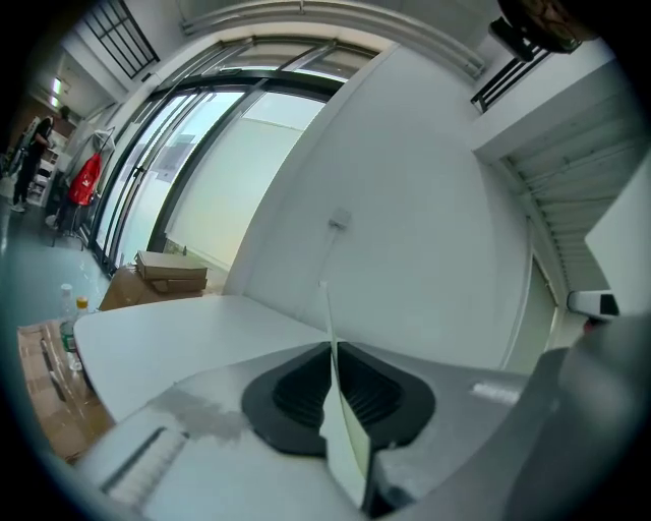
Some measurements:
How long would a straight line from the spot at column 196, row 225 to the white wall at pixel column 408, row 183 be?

roughly 1490 mm

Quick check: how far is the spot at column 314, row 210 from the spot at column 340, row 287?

Around 380 mm.

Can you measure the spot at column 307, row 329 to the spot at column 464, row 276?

About 964 mm apart.

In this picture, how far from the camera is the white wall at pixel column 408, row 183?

Depth: 745 mm.

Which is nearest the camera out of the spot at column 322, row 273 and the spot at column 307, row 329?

Should be the spot at column 307, row 329.

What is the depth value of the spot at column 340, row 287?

Around 691 mm.

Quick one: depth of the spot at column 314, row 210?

The depth is 691 mm.

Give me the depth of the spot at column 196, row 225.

Looks like 941 mm.

